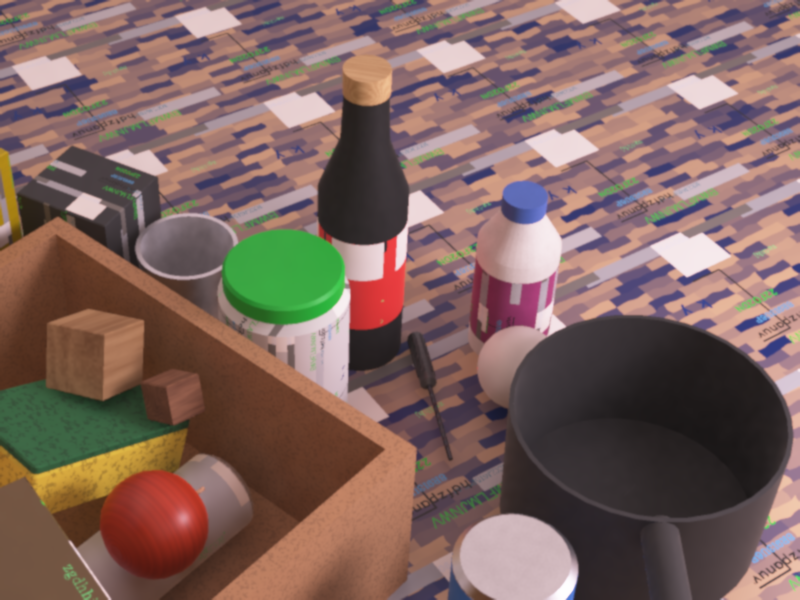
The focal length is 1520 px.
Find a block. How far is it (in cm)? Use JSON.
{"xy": [94, 354], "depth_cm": 88.6}
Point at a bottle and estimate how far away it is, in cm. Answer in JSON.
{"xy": [367, 213], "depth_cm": 96.2}
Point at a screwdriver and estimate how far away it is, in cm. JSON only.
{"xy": [426, 377], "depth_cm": 103.8}
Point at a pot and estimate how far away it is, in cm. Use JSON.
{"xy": [646, 455], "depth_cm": 100.4}
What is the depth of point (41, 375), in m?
1.023
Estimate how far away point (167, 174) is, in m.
1.211
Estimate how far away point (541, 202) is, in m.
0.993
